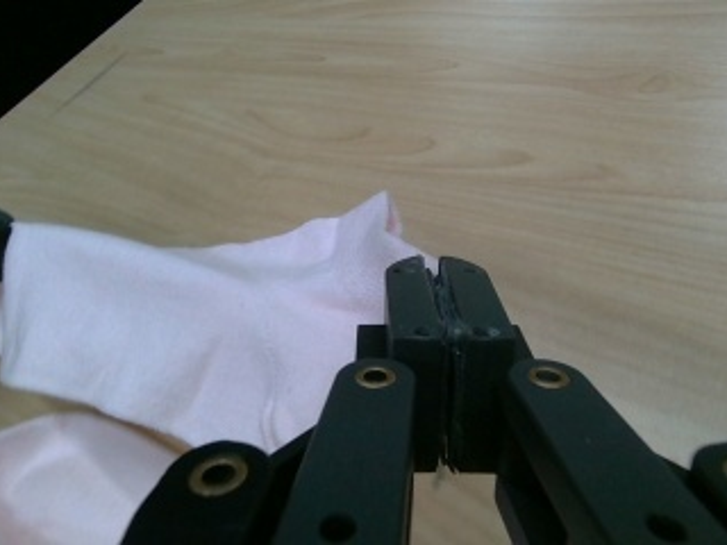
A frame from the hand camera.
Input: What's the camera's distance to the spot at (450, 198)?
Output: 8.7 inches
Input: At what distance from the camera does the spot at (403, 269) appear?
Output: 3.8 inches
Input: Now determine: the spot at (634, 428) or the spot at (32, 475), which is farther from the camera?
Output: the spot at (32, 475)
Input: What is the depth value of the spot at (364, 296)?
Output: 6.4 inches
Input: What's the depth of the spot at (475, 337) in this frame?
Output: 3.0 inches
